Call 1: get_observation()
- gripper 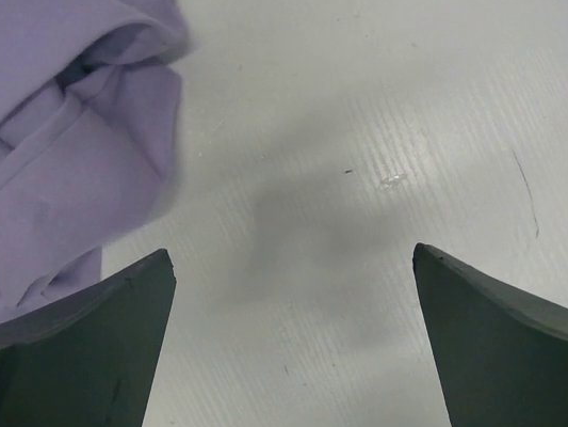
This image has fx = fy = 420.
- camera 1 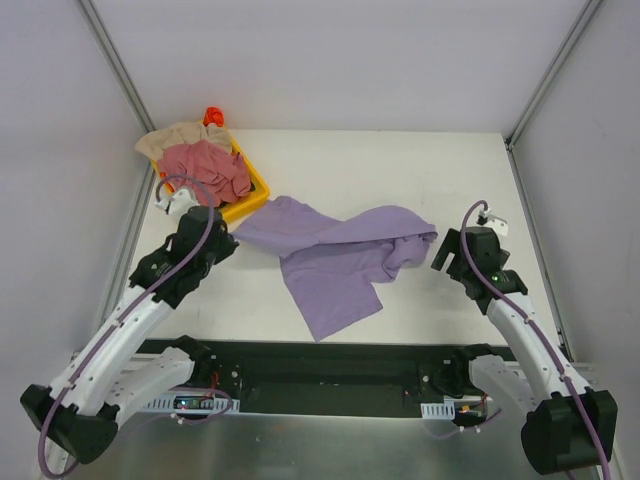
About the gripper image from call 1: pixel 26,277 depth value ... 7.6 inches
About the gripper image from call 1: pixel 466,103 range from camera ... 8.5 inches
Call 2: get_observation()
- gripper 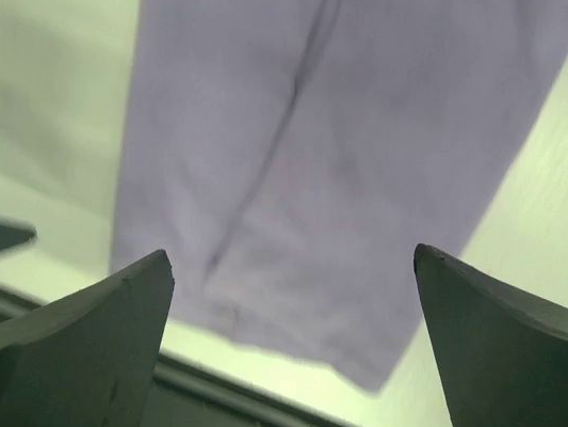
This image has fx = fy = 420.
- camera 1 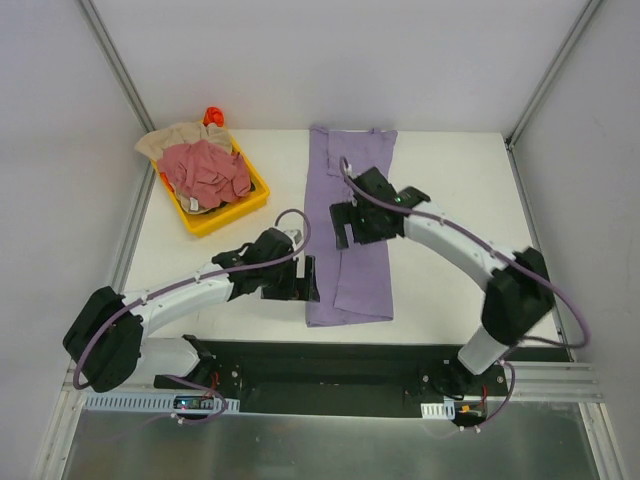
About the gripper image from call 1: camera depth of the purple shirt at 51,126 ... 7.4 inches
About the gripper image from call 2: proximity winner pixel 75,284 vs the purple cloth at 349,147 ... the purple cloth at 349,147
